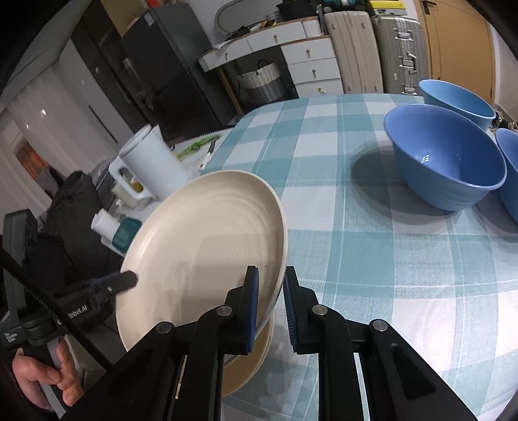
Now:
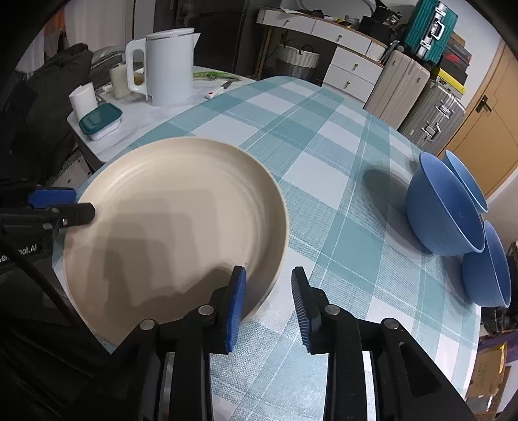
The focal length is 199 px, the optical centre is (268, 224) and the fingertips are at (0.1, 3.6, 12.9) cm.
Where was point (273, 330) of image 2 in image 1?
[300, 364]
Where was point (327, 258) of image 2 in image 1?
[334, 284]
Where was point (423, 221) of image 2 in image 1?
[423, 191]
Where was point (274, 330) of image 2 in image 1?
[301, 364]
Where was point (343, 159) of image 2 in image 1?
[325, 169]
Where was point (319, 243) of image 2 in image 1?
[322, 273]
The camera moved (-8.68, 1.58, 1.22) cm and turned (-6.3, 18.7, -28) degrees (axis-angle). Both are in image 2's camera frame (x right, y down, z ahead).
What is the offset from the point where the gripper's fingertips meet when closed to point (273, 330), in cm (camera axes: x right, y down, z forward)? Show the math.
In image 1: (300, 364)
Lens distortion: too large to triangulate
Depth by eye ≈ 14.8 cm
Right of the camera ≈ 0.5 cm
Down from the camera ≈ 8.8 cm
Offset = (right, down, depth) − fingertips = (0.5, 8.8, 14.8) − (0.1, 3.6, 12.9) = (0.4, 5.2, 1.9) cm
If I closed now, would that point be between the fingertips? no
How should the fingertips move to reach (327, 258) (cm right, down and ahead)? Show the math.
In image 1: (334, 284)
Lens distortion: small
With the camera's turn undone = (334, 284) rotated by (6.3, -18.7, 28) degrees = (240, 267)
Parallax in x = 240 − 327 = -87 px
Pixels from centre = 240 − 268 = -28 px
Depth = (focal length × move right − pixels from centre × move ahead) / parallax = (199 × (-8.68) − (-28) × 1.22) / (-87) = (-1727.32 − (-34.16)) / (-87) = -1693.16 / (-87) = 19.5 cm
Right of the camera ≈ 6.1 cm
Down from the camera ≈ 3.5 cm
Offset = (right, down, depth) − fingertips = (6.1, 3.5, 19.5) − (0.1, 3.6, 12.9) = (6.0, -0.1, 6.6) cm
If I closed now, would that point be between the fingertips? no
